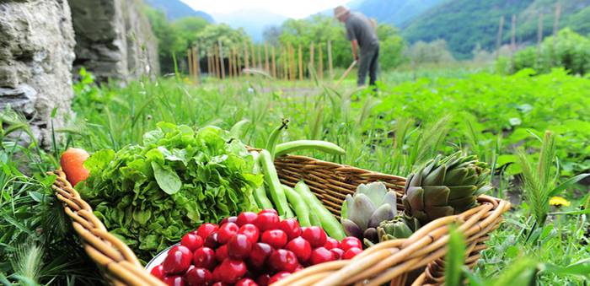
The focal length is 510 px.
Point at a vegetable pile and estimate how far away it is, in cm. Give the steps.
Position in the image: (169, 185)
Endpoints: (90, 203), (252, 164)
Size in the image = √((252 - 90)² + (203 - 164)²) = 167 px
Actual size ≈ 23.5 cm
Depth = focal length × actual size / size in the image = 510 × 23.5 / 167 = 71.8 cm
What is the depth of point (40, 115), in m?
1.080
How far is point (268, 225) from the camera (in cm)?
61.0
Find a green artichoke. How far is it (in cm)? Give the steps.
Position in the image: (445, 187)
Endpoints: (404, 206), (487, 168)
Size in the image = √((487 - 404)² + (206 - 168)²) = 91 px
Actual size ≈ 11.9 cm
Depth = focal length × actual size / size in the image = 510 × 11.9 / 91 = 66.7 cm
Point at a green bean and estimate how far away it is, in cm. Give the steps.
Position in the image: (308, 146)
Endpoints: (275, 148), (343, 149)
Size in the image = √((343 - 275)² + (149 - 148)²) = 68 px
Actual size ≈ 12.7 cm
Depth = focal length × actual size / size in the image = 510 × 12.7 / 68 = 95.2 cm
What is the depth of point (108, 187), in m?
0.724
